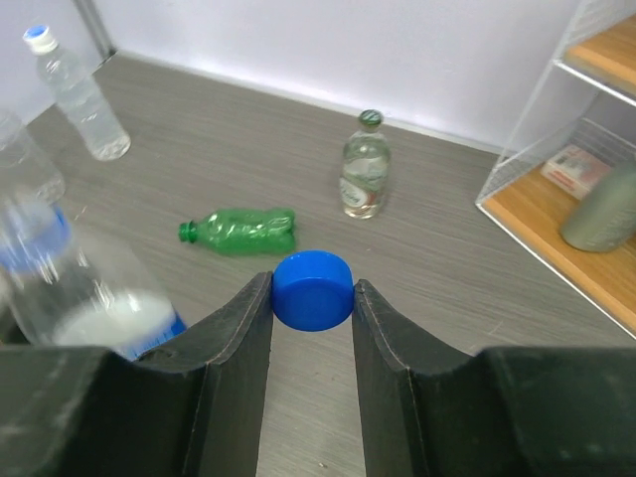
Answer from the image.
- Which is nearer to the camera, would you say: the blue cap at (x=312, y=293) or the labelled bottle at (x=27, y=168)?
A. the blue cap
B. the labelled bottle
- A. the blue cap
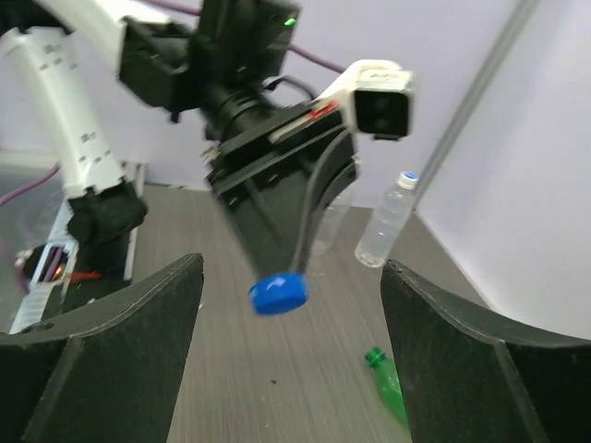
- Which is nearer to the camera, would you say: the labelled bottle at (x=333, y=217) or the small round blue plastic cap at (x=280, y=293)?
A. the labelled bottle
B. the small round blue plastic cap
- B. the small round blue plastic cap
